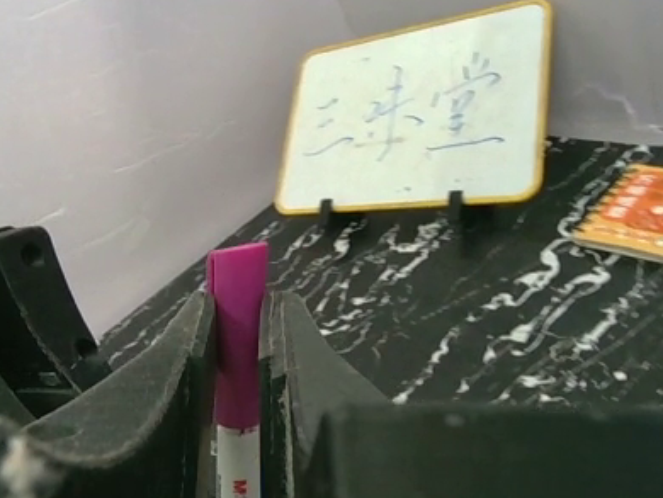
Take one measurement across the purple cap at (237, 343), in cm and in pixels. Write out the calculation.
Real span ~ 4.1 cm
Edges: (237, 247), (237, 429)
Apparent span = 429 - 247 = 182 px
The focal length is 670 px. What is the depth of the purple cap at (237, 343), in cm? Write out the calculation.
Depth = focal length * real span / apparent span = 670 * 4.1 / 182 = 15.1 cm
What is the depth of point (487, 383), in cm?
47.2
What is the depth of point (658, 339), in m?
0.440
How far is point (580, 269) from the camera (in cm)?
52.5
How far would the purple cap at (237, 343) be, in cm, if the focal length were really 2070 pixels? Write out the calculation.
Depth = focal length * real span / apparent span = 2070 * 4.1 / 182 = 46.6 cm
